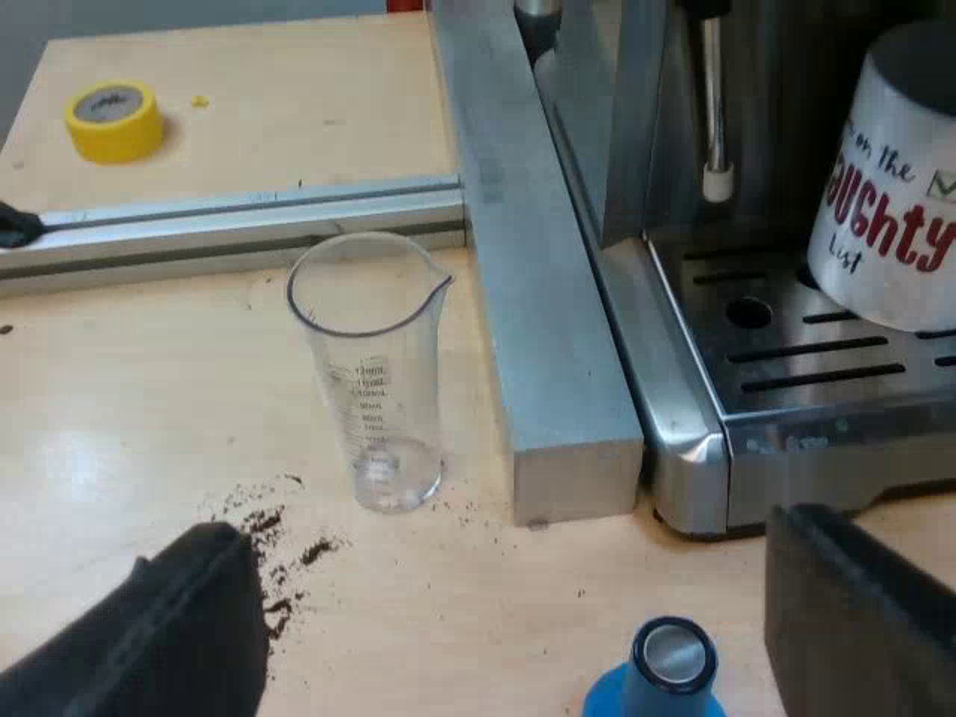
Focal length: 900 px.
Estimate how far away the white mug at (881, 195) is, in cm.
34.7
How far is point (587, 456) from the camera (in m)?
0.349
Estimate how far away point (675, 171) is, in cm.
39.6
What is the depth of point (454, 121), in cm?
49.3
